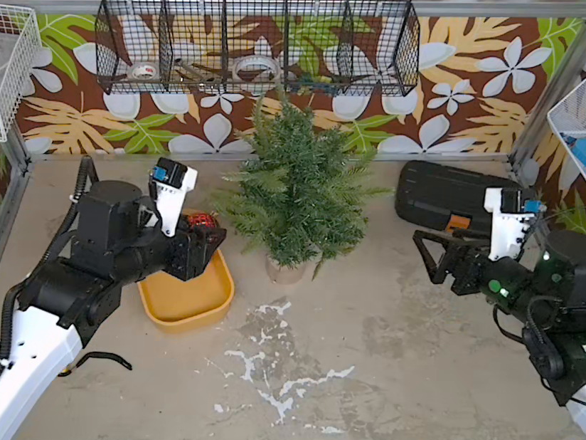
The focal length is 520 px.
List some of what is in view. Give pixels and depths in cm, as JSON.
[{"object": "small green christmas tree", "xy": [290, 166], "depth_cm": 78.0}]
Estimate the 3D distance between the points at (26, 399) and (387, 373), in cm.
63.8
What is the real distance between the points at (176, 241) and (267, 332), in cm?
37.6
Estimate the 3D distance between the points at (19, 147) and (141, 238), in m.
0.752
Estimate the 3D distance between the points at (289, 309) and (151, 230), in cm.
42.2
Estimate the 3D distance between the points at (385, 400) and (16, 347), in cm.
63.3
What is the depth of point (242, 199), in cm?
82.2
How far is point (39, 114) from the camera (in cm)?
116.2
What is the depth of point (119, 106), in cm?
116.7
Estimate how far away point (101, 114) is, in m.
1.177
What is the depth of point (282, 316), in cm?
97.2
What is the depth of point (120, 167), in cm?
123.5
